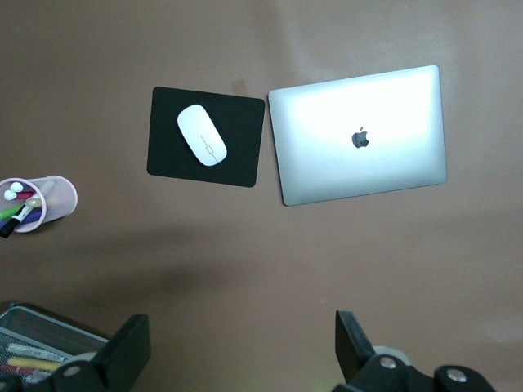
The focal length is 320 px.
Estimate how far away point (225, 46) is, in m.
0.561
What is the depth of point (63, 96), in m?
0.580
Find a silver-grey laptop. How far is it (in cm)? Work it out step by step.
Position in the image: (364, 135)
Opposite edges: (276, 148), (442, 123)
Apparent span = sqrt((442 - 276)**2 + (148 - 123)**2) = 168 px
Real span ~ 30.1 cm
Distance from the camera = focal length * real span / apparent span = 320 * 30.1 / 168 = 57.3 cm
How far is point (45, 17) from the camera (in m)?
0.561
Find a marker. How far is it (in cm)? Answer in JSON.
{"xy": [10, 195], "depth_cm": 47.9}
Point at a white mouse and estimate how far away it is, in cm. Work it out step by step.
Position in the image: (200, 134)
Opposite edges: (185, 108), (217, 162)
Apparent span = sqrt((217 - 185)**2 + (162 - 108)**2) = 63 px
Real span ~ 11.2 cm
Distance from the camera = focal length * real span / apparent span = 320 * 11.2 / 63 = 56.9 cm
